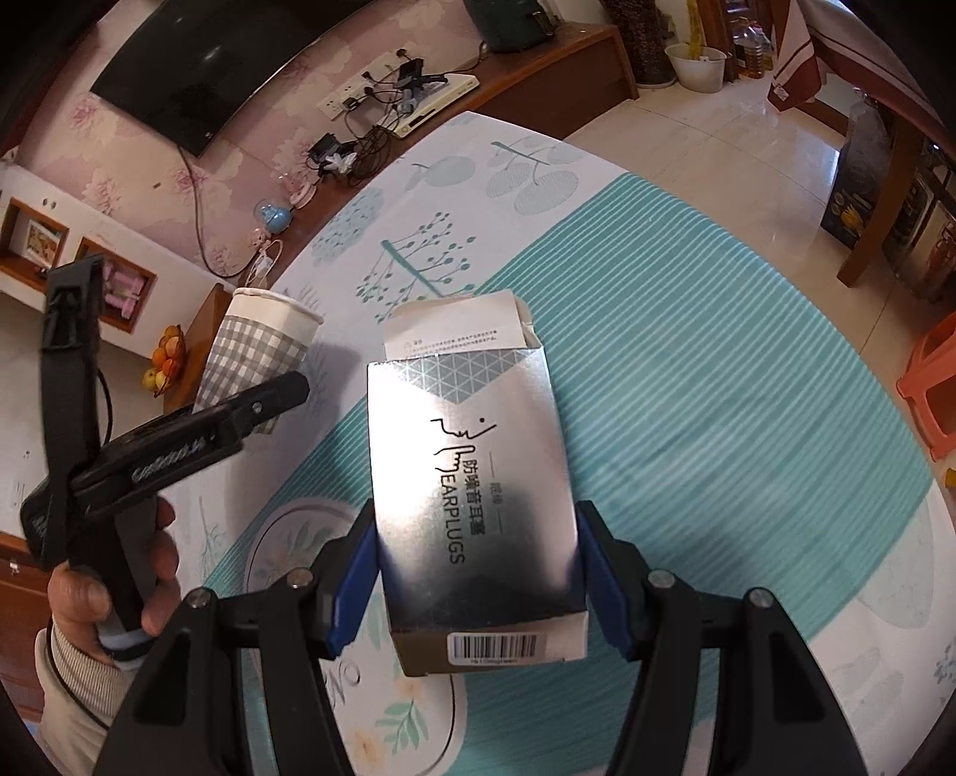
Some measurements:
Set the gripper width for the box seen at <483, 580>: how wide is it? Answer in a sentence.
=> The box seen at <483, 580> has a width of 2.3 inches.
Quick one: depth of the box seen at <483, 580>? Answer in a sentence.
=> The distance from the camera to the box seen at <483, 580> is 3.9 inches.
